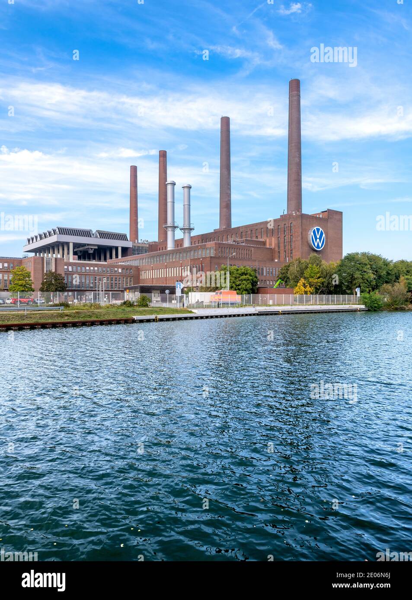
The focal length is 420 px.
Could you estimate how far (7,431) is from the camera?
13.8 m

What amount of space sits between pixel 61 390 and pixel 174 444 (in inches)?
353

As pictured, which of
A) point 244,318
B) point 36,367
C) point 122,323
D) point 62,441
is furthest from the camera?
point 244,318

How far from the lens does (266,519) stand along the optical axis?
336 inches

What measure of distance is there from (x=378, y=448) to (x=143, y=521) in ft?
24.4

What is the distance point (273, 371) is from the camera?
2411 centimetres

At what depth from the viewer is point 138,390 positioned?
64.3ft

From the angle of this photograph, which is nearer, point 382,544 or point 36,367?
point 382,544

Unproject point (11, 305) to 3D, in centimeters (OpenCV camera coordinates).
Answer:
(-3469, 104, 7444)

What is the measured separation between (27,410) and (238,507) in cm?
1034

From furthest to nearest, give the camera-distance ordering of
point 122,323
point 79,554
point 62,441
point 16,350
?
point 122,323, point 16,350, point 62,441, point 79,554

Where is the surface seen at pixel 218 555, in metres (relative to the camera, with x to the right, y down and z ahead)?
(0.21, 4.53, 7.41)

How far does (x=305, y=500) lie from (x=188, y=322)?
57869 millimetres

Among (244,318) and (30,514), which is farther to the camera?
(244,318)

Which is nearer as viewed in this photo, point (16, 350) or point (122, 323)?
point (16, 350)

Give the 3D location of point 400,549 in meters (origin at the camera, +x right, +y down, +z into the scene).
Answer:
(3.51, 4.52, 7.57)

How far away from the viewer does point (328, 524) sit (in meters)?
8.35

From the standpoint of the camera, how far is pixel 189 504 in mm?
9180

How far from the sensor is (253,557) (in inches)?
289

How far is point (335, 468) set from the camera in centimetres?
1093

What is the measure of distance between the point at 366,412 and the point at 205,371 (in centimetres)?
1010

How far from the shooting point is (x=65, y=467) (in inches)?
436

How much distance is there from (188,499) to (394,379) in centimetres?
1636
